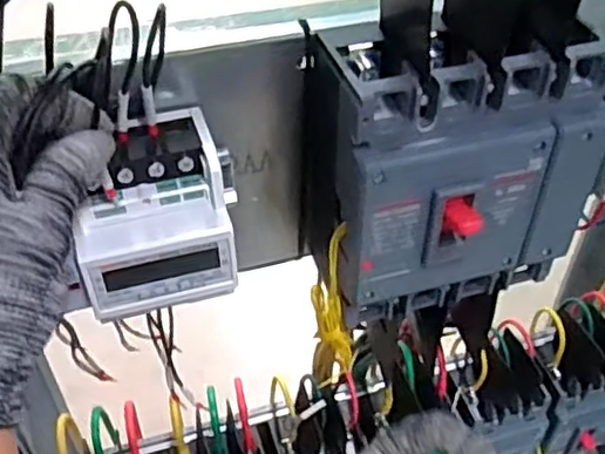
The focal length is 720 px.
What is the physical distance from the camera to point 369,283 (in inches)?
15.69

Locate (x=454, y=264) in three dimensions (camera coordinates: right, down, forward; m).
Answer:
(0.087, 0.022, 0.410)

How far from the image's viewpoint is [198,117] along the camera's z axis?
0.373 metres

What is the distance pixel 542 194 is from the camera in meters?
0.393

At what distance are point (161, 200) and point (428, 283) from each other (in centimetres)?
16.1

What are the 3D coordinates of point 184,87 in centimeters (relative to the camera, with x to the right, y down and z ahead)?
(-6.3, -7.4, 39.1)

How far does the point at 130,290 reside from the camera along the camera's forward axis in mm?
362

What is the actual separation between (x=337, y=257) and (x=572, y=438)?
381 millimetres

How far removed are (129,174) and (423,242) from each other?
15.7cm

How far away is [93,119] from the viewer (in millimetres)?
310

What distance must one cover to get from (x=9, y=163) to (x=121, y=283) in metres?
0.097

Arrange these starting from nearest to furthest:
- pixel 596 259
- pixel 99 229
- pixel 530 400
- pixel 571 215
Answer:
pixel 99 229 < pixel 571 215 < pixel 530 400 < pixel 596 259

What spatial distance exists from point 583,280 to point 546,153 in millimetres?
561

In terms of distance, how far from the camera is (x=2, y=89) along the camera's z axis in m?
0.279

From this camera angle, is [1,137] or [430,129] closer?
[1,137]

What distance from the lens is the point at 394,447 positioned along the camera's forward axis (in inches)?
11.76

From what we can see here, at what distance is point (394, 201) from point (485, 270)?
95 millimetres

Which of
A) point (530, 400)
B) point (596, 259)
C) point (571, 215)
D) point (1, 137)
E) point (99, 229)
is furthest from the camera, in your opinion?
point (596, 259)

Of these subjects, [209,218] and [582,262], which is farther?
[582,262]

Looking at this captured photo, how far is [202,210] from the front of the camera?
1.180 feet

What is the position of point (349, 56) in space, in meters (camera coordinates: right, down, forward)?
(0.024, -0.084, 0.367)

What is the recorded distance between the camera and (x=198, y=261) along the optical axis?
1.188ft
